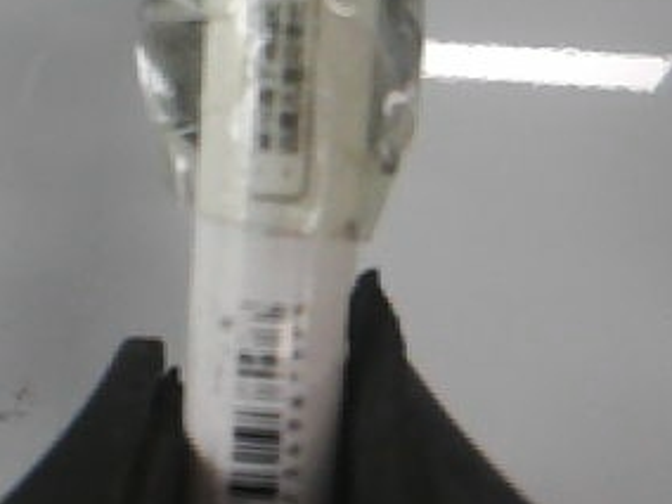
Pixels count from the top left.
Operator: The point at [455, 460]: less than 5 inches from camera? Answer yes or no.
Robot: yes
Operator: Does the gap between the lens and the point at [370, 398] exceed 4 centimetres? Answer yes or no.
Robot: yes
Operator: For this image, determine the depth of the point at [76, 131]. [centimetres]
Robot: 16.2 centimetres
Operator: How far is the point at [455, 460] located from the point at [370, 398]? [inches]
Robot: 0.4 inches
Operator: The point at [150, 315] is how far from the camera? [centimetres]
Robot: 16.7 centimetres
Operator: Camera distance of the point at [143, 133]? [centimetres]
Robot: 16.3 centimetres
